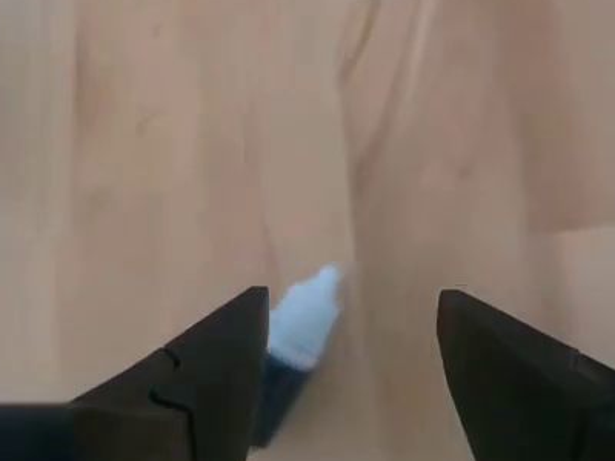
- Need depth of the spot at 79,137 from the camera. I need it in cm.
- 17.2 centimeters
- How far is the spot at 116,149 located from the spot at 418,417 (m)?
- 0.126 meters
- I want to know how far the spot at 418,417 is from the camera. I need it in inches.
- 5.2 inches
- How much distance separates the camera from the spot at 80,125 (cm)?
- 17.3 centimeters
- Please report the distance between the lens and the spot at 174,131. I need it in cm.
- 16.3 centimeters
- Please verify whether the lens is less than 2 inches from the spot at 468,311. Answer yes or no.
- no
